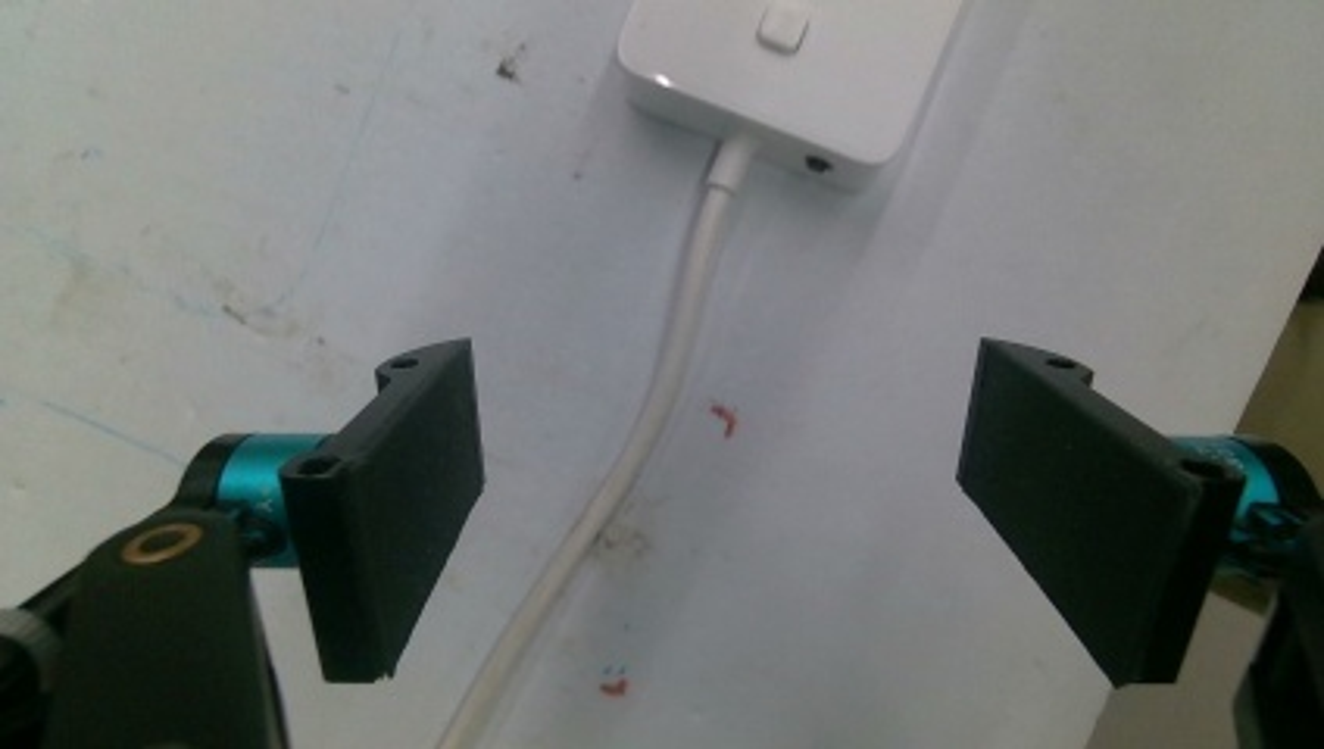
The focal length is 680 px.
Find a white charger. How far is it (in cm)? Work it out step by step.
Position in the image: (807, 73)
Edges: (632, 93), (922, 93)
Apparent span = 922 - 632 = 290 px
Physical span ~ 8.3 cm
Distance from the camera = focal length * physical span / apparent span = 680 * 8.3 / 290 = 19.5 cm
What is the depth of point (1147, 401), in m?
0.209
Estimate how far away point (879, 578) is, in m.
0.217
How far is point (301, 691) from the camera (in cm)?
23.3
